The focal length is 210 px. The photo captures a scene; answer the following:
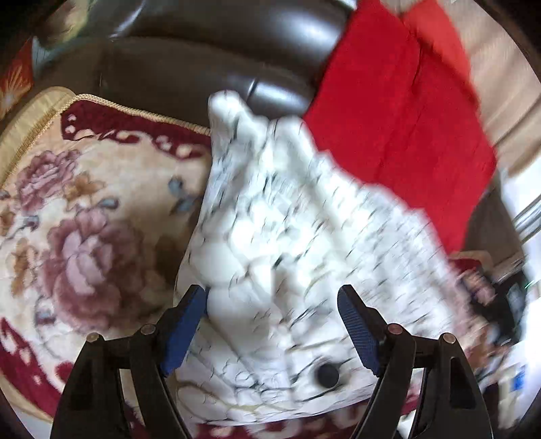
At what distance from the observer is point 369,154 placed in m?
0.393

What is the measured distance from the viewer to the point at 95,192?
0.588ft

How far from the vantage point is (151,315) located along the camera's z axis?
0.506 ft

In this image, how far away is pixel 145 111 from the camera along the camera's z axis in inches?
11.24

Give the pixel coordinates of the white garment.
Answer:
[287,220]

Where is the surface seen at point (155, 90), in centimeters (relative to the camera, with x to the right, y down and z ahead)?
(-21.1, -26.4, 27.5)

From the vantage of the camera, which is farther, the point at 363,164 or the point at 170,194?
the point at 363,164

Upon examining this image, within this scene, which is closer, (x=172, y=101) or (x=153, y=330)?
(x=153, y=330)

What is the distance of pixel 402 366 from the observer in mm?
49

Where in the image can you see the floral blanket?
[85, 220]

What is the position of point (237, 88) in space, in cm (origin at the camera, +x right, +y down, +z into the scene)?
(-5.7, -25.1, 29.8)

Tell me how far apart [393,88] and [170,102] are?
0.478 m

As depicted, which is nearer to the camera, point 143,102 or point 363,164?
point 143,102

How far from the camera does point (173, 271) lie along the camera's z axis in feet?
0.608

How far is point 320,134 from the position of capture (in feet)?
1.148

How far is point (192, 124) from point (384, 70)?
0.429 meters

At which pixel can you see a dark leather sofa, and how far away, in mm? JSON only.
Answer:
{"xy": [203, 68], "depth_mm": 272}

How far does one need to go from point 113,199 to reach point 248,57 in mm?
346

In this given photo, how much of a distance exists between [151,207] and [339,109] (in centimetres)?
36.4

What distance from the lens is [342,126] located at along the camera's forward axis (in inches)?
13.84
